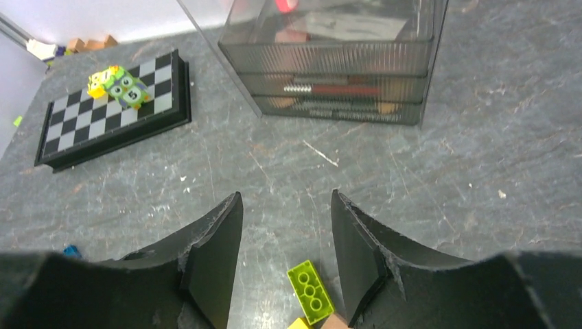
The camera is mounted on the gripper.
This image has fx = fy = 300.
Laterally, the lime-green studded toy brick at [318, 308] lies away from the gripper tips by 3 cm to the right.
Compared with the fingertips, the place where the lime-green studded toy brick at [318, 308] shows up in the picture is lower.
